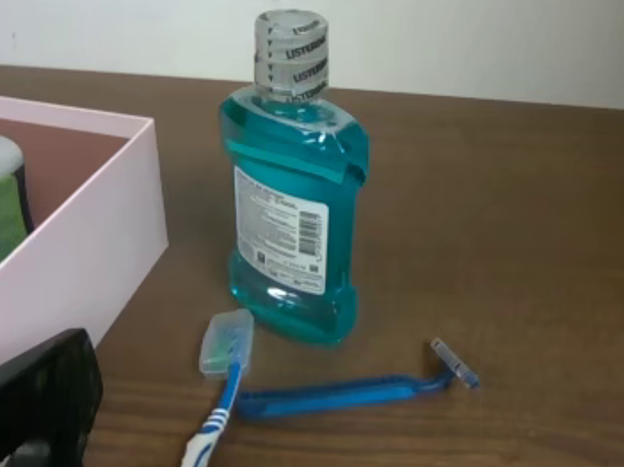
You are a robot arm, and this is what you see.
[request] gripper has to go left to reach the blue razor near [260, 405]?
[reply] yes
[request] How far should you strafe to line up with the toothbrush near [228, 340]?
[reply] left: 7.8 centimetres
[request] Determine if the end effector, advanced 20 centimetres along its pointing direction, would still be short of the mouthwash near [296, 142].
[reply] no
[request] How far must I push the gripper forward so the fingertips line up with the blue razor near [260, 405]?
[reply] 12.3 centimetres
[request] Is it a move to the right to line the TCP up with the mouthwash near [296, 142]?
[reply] no
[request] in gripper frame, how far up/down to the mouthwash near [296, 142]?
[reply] down: 3.2 centimetres
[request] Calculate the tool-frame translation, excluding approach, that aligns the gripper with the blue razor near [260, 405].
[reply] left: 5.5 centimetres / down: 15.1 centimetres
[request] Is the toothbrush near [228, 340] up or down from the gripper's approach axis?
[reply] down
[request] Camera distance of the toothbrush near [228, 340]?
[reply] 30.1 centimetres
